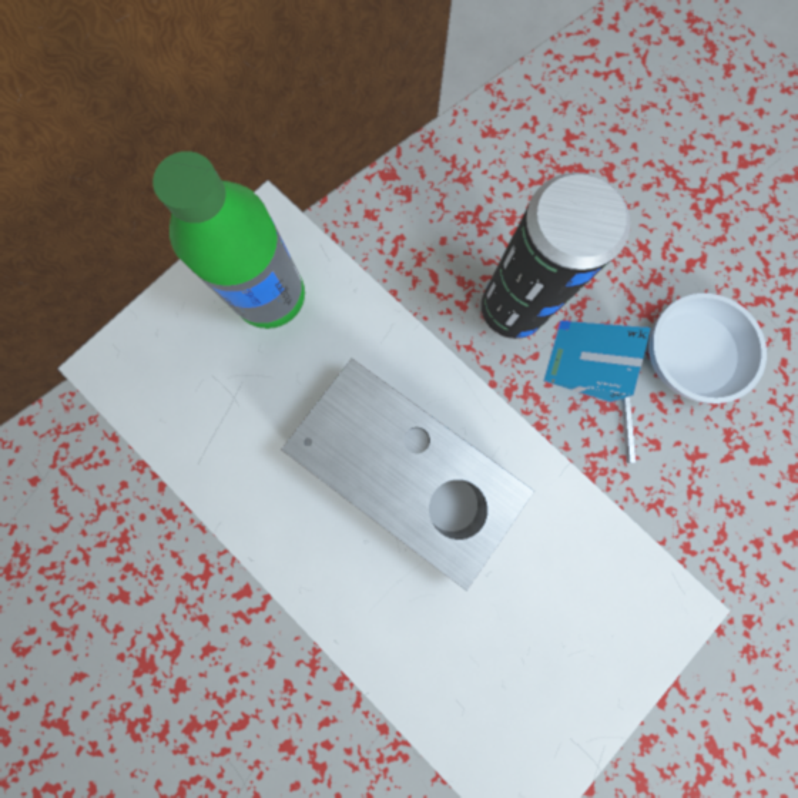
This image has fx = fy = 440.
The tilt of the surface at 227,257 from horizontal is 60°.
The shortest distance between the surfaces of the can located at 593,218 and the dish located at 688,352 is 78 millimetres.
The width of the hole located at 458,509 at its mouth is 39 millimetres.
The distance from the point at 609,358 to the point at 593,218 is 133 millimetres.
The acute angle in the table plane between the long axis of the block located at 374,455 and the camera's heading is 56°.
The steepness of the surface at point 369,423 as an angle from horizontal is 0°.
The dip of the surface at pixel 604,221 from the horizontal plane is 0°.
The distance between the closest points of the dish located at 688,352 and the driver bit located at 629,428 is 24 millimetres.
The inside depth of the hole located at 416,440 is 10 millimetres.
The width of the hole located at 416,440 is 18 millimetres.
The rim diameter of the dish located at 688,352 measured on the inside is 77 millimetres.
